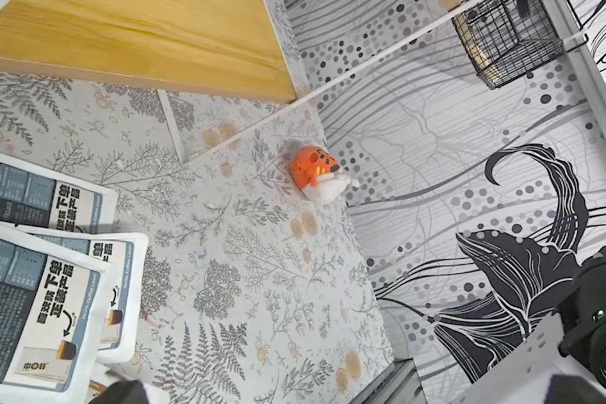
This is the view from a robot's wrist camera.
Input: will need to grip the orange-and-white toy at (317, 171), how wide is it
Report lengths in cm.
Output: About 9 cm.
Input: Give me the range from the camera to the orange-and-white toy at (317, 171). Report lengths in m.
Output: About 0.65 m.
